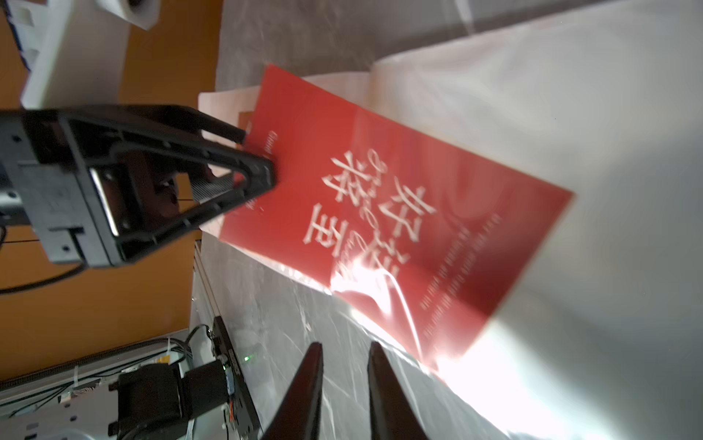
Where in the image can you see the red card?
(379,210)

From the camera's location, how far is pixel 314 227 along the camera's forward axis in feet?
0.46

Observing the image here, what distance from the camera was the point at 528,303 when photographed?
9.7cm

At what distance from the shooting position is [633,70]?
0.08 m

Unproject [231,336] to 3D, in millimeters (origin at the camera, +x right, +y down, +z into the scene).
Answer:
(-192, 194, 420)

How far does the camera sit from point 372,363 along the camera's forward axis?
0.270ft

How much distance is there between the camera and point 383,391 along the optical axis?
6.9cm

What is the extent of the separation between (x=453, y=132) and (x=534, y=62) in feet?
0.12

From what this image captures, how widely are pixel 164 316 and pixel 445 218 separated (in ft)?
2.59

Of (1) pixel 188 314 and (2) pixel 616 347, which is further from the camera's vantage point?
(1) pixel 188 314

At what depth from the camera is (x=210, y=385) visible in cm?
37.2

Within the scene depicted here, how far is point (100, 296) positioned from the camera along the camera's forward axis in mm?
534

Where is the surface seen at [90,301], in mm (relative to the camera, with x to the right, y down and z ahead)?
(-544, 173, 527)

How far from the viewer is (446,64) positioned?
0.375 feet

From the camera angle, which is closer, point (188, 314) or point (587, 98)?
point (587, 98)

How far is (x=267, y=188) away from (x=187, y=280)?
64.8 centimetres

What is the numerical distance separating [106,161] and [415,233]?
14.0 cm

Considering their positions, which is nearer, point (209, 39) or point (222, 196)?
point (222, 196)
